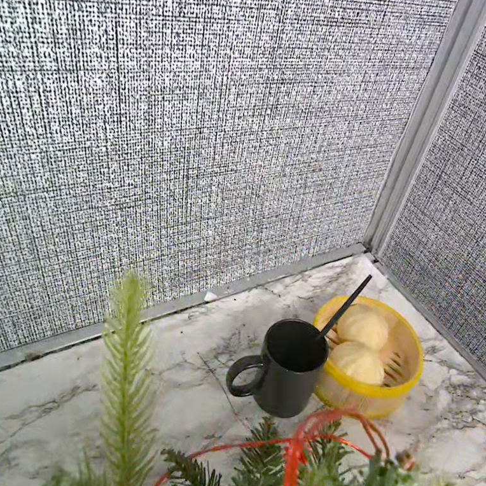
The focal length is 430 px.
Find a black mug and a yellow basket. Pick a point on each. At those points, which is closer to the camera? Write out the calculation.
Black mug: pixel (289, 378), depth ≈ 49.8 cm
Yellow basket: pixel (340, 391), depth ≈ 55.5 cm
Compare the depths: 49.8 < 55.5
Closer to the camera: black mug
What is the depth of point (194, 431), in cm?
51.5
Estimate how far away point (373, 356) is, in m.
0.57
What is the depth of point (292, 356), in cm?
56.4
